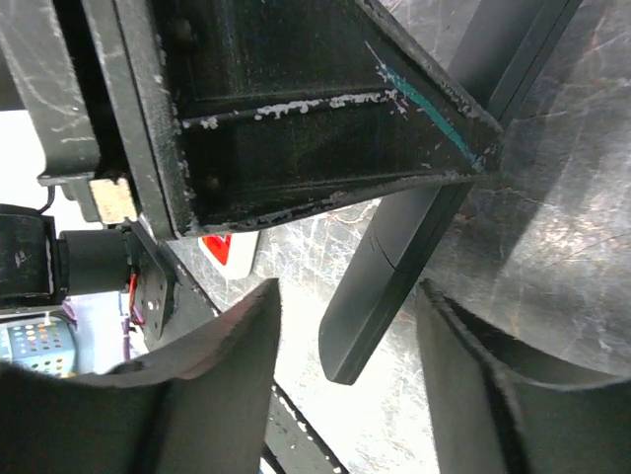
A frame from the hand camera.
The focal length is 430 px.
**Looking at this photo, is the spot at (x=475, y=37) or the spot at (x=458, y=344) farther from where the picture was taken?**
spot at (x=475, y=37)

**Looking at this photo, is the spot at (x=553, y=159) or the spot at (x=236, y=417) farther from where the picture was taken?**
spot at (x=553, y=159)

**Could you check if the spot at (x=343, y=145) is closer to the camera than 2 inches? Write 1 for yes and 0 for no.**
0

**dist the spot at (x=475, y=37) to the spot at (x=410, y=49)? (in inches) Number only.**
1.5

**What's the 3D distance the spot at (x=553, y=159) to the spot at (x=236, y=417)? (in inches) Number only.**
4.6

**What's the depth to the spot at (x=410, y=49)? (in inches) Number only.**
3.7

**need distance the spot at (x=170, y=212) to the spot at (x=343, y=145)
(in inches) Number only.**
1.6

